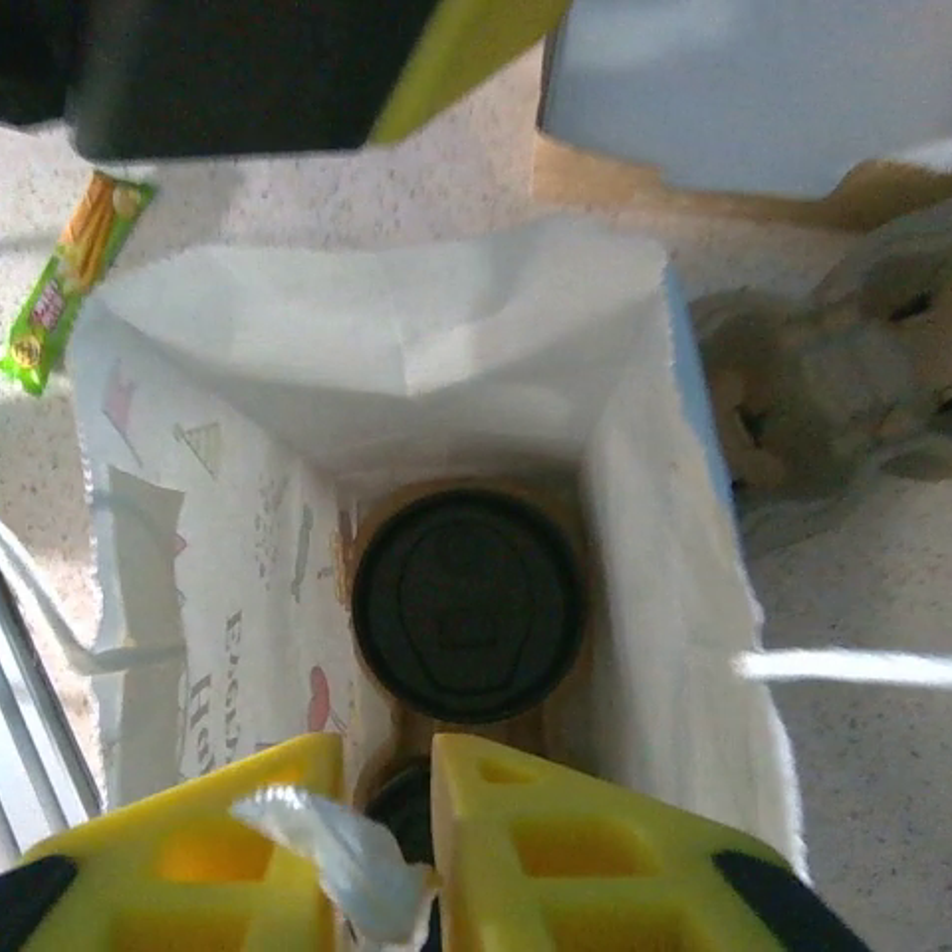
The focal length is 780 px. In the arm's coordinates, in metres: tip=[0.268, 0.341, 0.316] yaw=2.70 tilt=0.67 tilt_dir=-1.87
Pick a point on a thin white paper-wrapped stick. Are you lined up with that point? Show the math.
Thin white paper-wrapped stick: at (336, 849)
Spot straight below the gripper: (451, 688)
Error right in the picture ~ -0.002 m
Error up in the picture ~ -0.002 m
Picture right, in the arm's axes = (cos(yaw), sin(yaw)) = (cos(2.70), sin(2.70)) = (-0.904, 0.427)
Picture up, in the arm's axes = (-sin(yaw), cos(yaw)) = (-0.427, -0.904)
Move = error right * picture right + error up * picture up = -0.002 * (-0.904, 0.427) + (-0.002) * (-0.427, -0.904) = (0.003, 0.001) m
Target = tip + move = (0.268, 0.341) + (0.003, 0.001) = (0.271, 0.342) m
Length of the move = sqrt(0.003**2 + 0.001**2) = 0.003 m
Lined up (within 0.02 m)? 0.003 < 0.02, so yes
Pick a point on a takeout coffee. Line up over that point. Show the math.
Takeout coffee: at (465, 603)
Spot straight below the gripper: (451, 688)
Error right in the picture ~ 0.006 m
Error up in the picture ~ 0.030 m
Picture right, in the arm's axes = (cos(yaw), sin(yaw)) = (cos(2.70), sin(2.70)) = (-0.904, 0.427)
Picture up, in the arm's axes = (-sin(yaw), cos(yaw)) = (-0.427, -0.904)
Move = error right * picture right + error up * picture up = 0.006 * (-0.904, 0.427) + 0.030 * (-0.427, -0.904) = (-0.018, -0.025) m
Target = tip + move = (0.268, 0.341) + (-0.018, -0.025) = (0.250, 0.316) m
Length of the move = sqrt((-0.018)**2 + (-0.025)**2) = 0.031 m
Lined up before moving (within 0.02 m)? 0.031 >= 0.02, so no
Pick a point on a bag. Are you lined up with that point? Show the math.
Bag: at (393, 336)
Spot straight below the gripper: (451, 688)
Error right in the picture ~ -0.005 m
Error up in the picture ~ 0.082 m
Picture right, in the arm's axes = (cos(yaw), sin(yaw)) = (cos(2.70), sin(2.70)) = (-0.904, 0.427)
Picture up, in the arm's axes = (-sin(yaw), cos(yaw)) = (-0.427, -0.904)
Move = error right * picture right + error up * picture up = -0.005 * (-0.904, 0.427) + 0.082 * (-0.427, -0.904) = (-0.030, -0.076) m
Target = tip + move = (0.268, 0.341) + (-0.030, -0.076) = (0.238, 0.265) m
Length of the move = sqrt((-0.030)**2 + (-0.076)**2) = 0.082 m
Lined up (within 0.02 m)? 0.082 >= 0.02, so no
